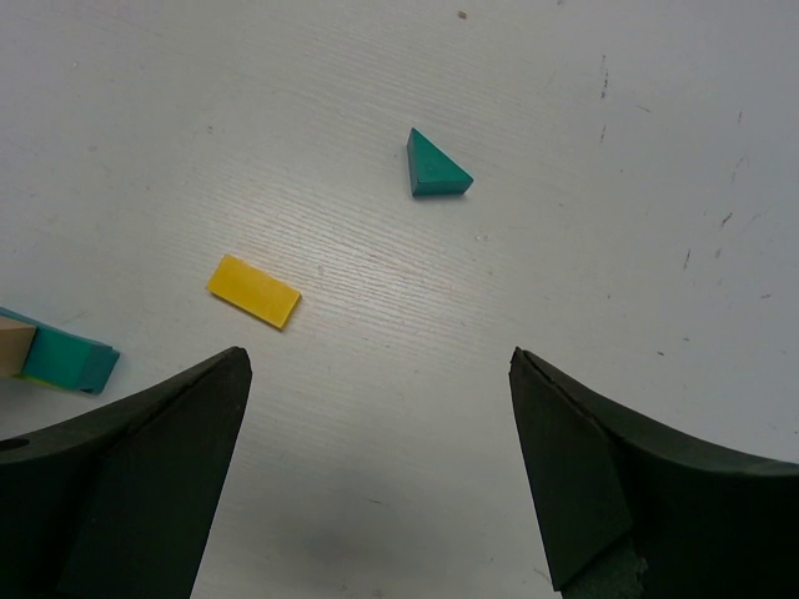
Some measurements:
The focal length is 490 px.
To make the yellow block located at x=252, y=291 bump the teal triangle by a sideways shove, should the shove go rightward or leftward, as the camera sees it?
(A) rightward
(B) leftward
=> A
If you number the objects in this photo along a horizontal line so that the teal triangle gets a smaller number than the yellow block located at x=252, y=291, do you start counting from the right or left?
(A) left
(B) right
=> B
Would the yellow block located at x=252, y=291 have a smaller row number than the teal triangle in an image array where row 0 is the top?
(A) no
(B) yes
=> A
